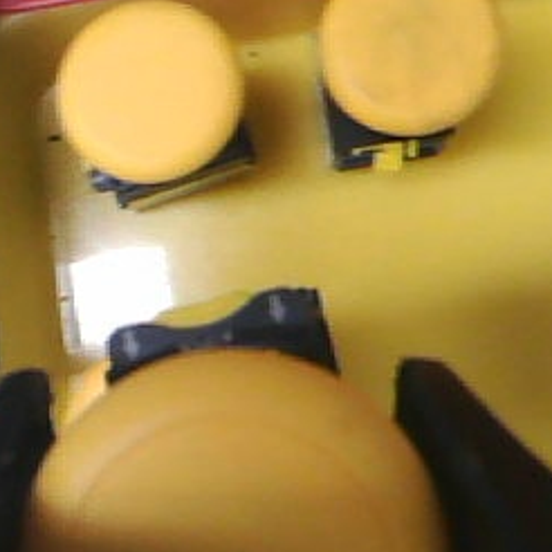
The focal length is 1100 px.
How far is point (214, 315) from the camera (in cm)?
11.0
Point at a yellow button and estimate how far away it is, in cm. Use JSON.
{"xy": [149, 77], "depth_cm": 22.5}
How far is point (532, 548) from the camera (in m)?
0.078
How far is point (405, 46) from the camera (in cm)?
22.7
